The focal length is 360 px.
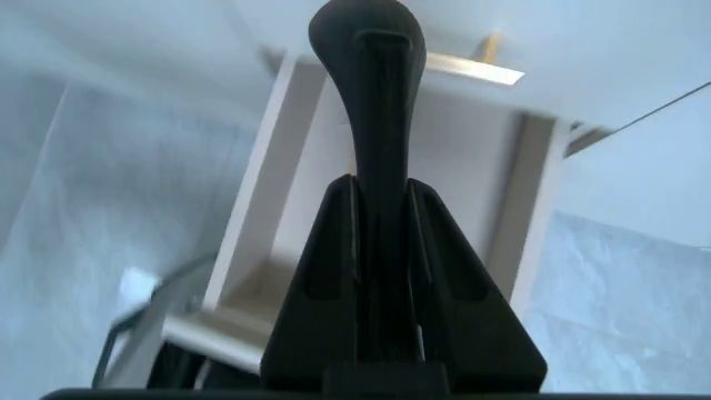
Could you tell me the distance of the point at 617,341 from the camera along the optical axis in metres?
0.850

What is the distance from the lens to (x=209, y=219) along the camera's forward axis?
1056 millimetres

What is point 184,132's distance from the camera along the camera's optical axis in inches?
43.38

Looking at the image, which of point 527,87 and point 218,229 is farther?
point 218,229

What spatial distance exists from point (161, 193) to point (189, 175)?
0.337ft

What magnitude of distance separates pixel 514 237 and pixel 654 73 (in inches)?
9.77

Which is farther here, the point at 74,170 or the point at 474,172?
the point at 74,170

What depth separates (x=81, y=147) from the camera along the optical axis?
1.134 m

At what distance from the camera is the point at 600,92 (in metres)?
0.297

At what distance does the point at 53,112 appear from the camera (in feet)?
3.558

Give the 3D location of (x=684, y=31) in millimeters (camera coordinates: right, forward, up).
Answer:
(193, 209, 98)

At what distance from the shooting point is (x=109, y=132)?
3.725ft

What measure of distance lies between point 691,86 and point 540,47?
0.361 feet

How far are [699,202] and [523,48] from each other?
439mm

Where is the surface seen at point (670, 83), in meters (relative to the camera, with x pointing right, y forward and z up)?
(0.230, 0.259, 0.084)

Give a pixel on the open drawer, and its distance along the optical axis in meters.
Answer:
[306,167], 0.570 meters

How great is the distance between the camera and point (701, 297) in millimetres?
836
